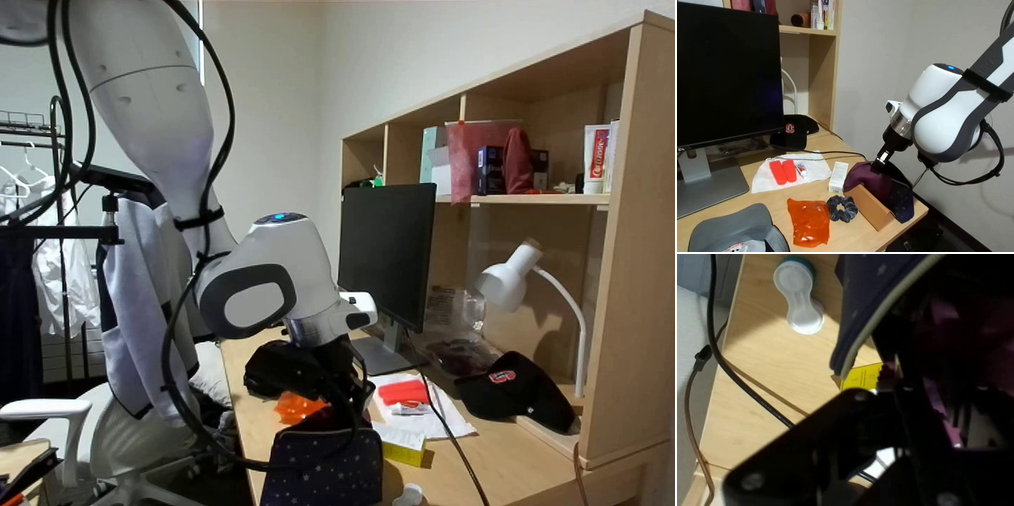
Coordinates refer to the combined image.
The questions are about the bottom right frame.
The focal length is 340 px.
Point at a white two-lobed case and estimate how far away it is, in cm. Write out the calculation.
Location: (798, 299)
Edge pixels: (789, 257), (808, 335)
Size in the image = √((808 − 789)² + (335 − 257)²) = 80 px
Actual size ≈ 6.6 cm
Depth = focal length × actual size ÷ size in the image = 340 × 6.6 ÷ 80 = 28.1 cm
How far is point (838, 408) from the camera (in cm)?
11.2
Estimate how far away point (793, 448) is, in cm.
9.4
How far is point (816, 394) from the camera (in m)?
0.36
